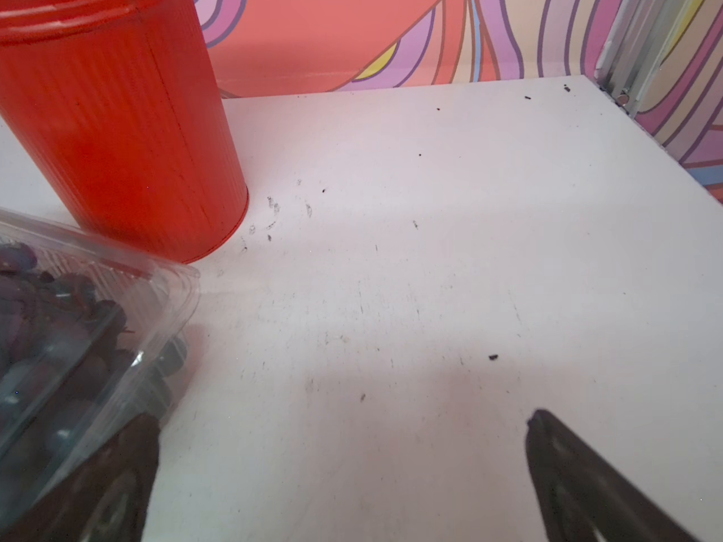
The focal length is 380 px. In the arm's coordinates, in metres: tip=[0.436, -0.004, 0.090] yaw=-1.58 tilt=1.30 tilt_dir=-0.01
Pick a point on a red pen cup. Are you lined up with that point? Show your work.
Red pen cup: at (67, 21)
Going straight down, the gripper lands at: (351, 517)
Error right in the image ≈ -0.111 m
Error up in the image ≈ 0.125 m
Image right, in the arm's axes = (cos(yaw), sin(yaw)) = (cos(-1.58), sin(-1.58)) = (-0.009, -1.000)
Image up, in the arm's axes = (-sin(yaw), cos(yaw)) = (1.000, -0.009)
Move = error right × image right + error up × image up = -0.111 × (-0.009, -1.000) + 0.125 × (1.000, -0.009) = (0.126, 0.110) m
Target = tip + move = (0.436, -0.004) + (0.126, 0.110) = (0.562, 0.106) m
Distance to move = √(0.126² + 0.110²) = 0.167 m
Lined up (within 0.02 m)? 0.167 ≥ 0.02, so no
